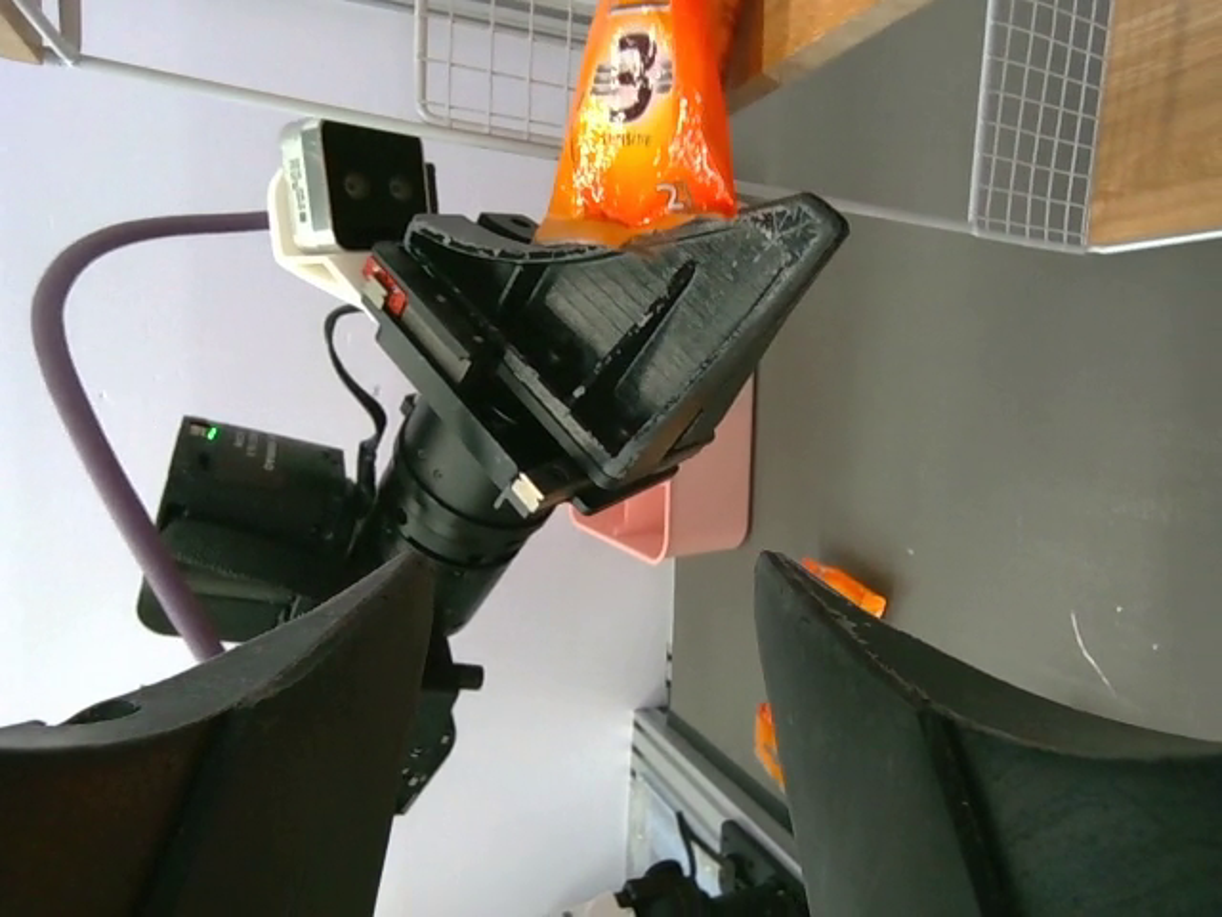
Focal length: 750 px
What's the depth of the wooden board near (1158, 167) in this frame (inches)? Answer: Around 12.4 in
